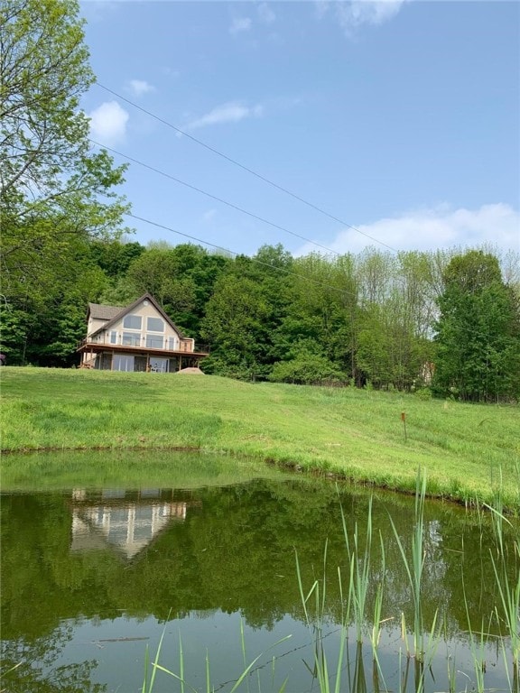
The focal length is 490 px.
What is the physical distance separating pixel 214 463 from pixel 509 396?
2995 centimetres

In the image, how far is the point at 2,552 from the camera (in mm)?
4684

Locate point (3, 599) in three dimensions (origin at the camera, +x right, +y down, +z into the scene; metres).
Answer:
(-1.91, 1.89, 3.63)

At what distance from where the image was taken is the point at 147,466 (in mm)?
10516

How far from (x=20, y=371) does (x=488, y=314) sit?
28837 mm

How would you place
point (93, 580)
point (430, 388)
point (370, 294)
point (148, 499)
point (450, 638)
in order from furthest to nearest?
point (370, 294)
point (430, 388)
point (148, 499)
point (93, 580)
point (450, 638)

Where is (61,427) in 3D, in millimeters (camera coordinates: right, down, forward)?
(-5356, 2184, 13180)

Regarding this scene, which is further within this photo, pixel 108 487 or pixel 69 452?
pixel 69 452

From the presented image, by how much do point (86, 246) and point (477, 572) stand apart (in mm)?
13788

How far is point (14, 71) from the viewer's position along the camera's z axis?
13.1m

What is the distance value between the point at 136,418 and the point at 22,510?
8323mm

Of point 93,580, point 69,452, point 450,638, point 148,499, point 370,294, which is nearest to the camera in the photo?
point 450,638

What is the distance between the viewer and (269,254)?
59.2m

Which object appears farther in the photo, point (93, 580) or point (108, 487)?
point (108, 487)

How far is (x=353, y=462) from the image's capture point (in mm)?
10492

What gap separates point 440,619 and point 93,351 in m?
40.7

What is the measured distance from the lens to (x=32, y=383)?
19844 mm

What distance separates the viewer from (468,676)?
296cm

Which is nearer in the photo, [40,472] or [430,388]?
[40,472]

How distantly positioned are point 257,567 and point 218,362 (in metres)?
40.6

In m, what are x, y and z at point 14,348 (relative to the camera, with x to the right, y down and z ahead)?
(-20.78, 0.19, 41.34)

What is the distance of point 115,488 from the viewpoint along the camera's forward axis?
8.04 meters

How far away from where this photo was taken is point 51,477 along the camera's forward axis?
8.70 meters
